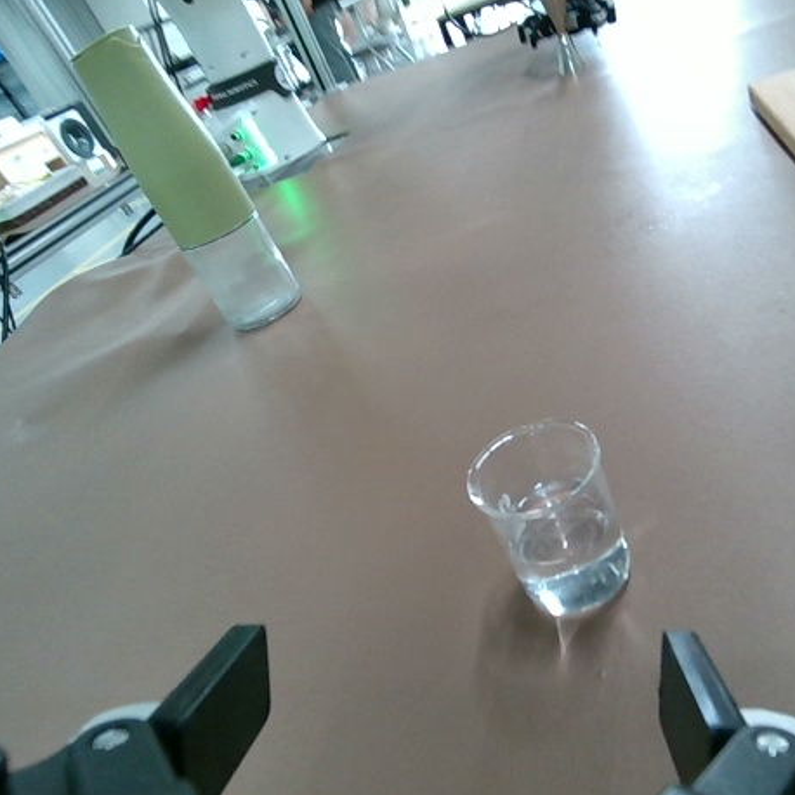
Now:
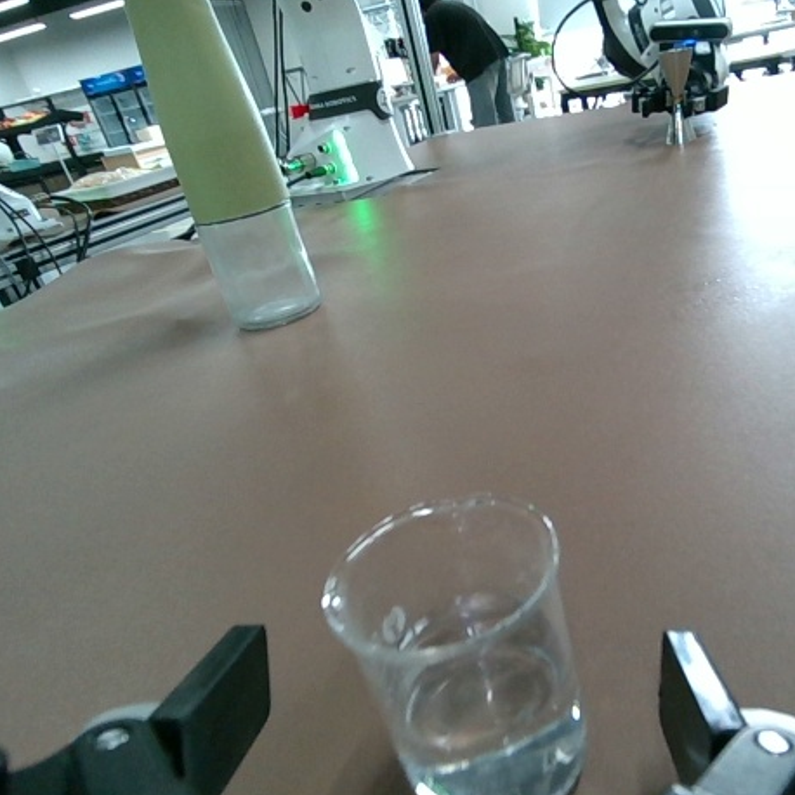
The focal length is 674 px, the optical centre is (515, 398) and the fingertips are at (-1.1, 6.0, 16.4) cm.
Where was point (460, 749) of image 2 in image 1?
[556, 565]
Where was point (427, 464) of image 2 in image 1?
[444, 419]
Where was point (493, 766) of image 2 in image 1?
[574, 578]
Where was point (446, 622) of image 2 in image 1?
[533, 499]
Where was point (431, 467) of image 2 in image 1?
[448, 421]
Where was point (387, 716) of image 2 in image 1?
[511, 553]
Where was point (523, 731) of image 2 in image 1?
[589, 556]
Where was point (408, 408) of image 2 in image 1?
[418, 371]
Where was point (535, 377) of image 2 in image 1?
[510, 324]
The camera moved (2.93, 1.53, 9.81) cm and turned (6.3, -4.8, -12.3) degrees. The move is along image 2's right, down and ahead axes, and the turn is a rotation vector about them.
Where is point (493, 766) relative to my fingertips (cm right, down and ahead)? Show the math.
In image 1: (574, 578)
Lens distortion: small
Without the rotation = (574, 578) rotated by (-6.3, 4.8, 12.3) degrees = (584, 677)
Disparity in x = 584 - 493 = 91 px
Pixels from centre = 584 - 515 = 69 px
Depth = (focal length * move right - pixels from centre * move ahead) / disparity = (674 * 2.93 - 69 * 9.81) / 91 = (1974.82 - 676.89) / 91 = 1297.93 / 91 = 14.3 cm
Right of the camera = (x - centre x) * depth / focal length = (493 - 515) * 14.3 / 674 = -0.5 cm
Down from the camera = (y - centre y) * depth / focal length = (766 - 398) * 14.3 / 674 = 7.8 cm
From the fingertips = (right, down, depth) - fingertips = (-0.5, 7.8, 14.3) - (-1.1, 6.0, 16.4) = (0.6, 1.8, -2.1) cm
Between the fingers? maybe
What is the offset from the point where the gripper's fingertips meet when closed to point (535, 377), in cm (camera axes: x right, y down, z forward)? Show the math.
In image 1: (510, 324)
Lens distortion: small
Without the rotation = (510, 324) rotated by (-6.3, 4.8, 12.3) degrees = (574, 404)
Disparity in x = 574 - 535 = 39 px
Pixels from centre = 574 - 515 = 59 px
Depth = (focal length * move right - pixels from centre * move ahead) / disparity = (674 * 2.93 - 59 * 9.81) / 39 = (1974.82 - 578.79) / 39 = 1396.03 / 39 = 35.8 cm
Right of the camera = (x - centre x) * depth / focal length = (535 - 515) * 35.8 / 674 = 1.1 cm
Down from the camera = (y - centre y) * depth / focal length = (377 - 398) * 35.8 / 674 = -1.1 cm
From the fingertips = (right, down, depth) - fingertips = (1.1, -1.1, 35.8) - (-1.1, 6.0, 16.4) = (2.2, -7.1, 19.4) cm
Between the fingers? no
